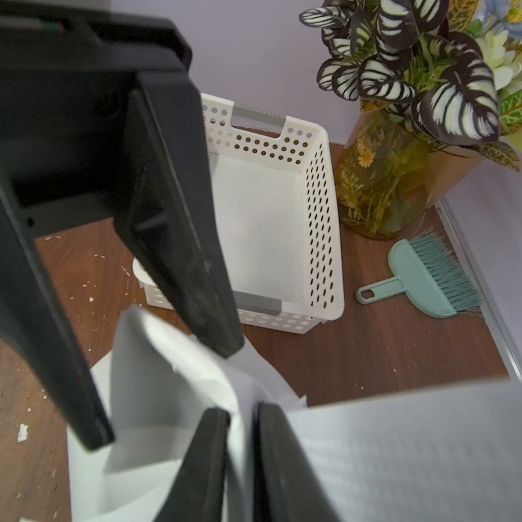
Prompt: Verify: TCP axis passes within 0.05 m of the white perforated basket at <269, 222>.
Response: nope

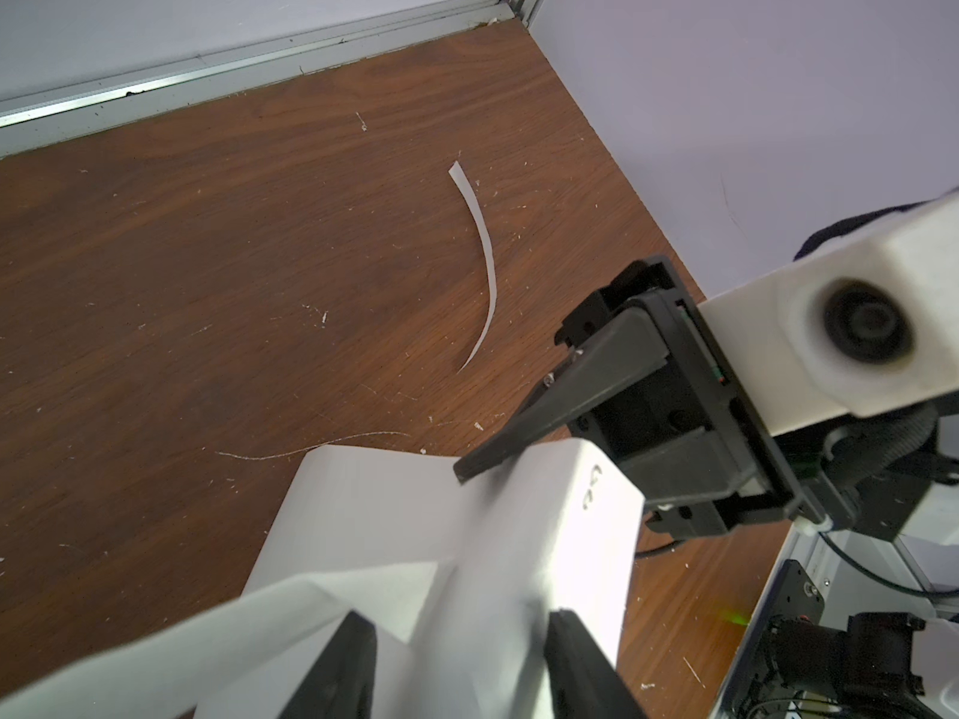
Prompt: Verify: TCP axis passes within 0.024 m of the loose white strip at <473, 208>.
Response: nope

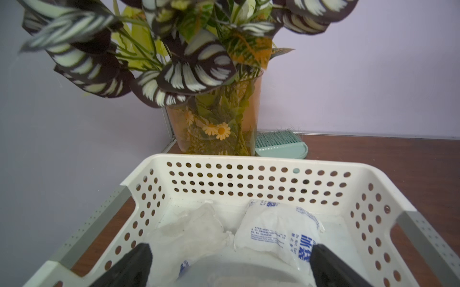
Prompt: Verify: TCP axis passes within 0.02 m of the white basket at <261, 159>.
Response: nope

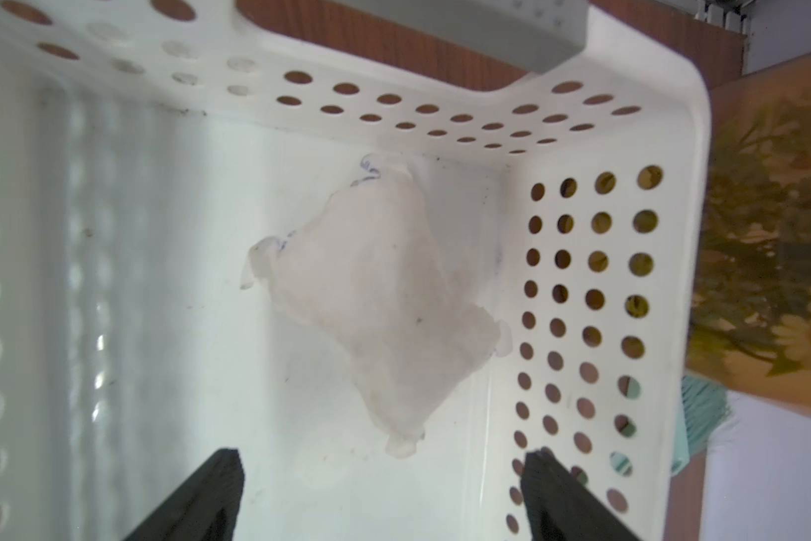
Prompt: Verify: TCP axis passes within 0.038 m of the perforated plastic basket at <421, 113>.
Response: nope

